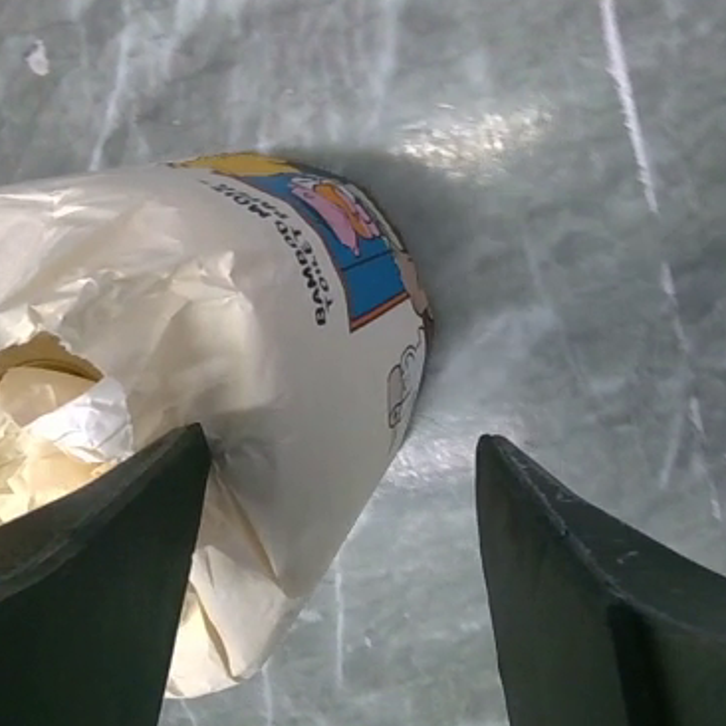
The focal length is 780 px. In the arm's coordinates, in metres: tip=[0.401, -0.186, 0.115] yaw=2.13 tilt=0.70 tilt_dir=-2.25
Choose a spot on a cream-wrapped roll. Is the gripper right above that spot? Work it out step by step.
Cream-wrapped roll: pixel (34, 330)
Going straight down, the gripper lands at: (385, 398)
Error right in the image ≈ -0.047 m
Error up in the image ≈ 0.025 m
Image right, in the arm's axes = (cos(yaw), sin(yaw)) = (cos(2.13), sin(2.13)) = (-0.531, 0.848)
Image up, in the arm's axes = (-sin(yaw), cos(yaw)) = (-0.848, -0.531)
Move = error right × image right + error up × image up = -0.047 × (-0.531, 0.848) + 0.025 × (-0.848, -0.531) = (0.004, -0.053) m
Goal = tip + move = (0.401, -0.186) + (0.004, -0.053) = (0.405, -0.239) m
Length of the move = √(0.004² + (-0.053)²) = 0.053 m
Lined up (within 0.02 m)? 0.053 ≥ 0.02, so no
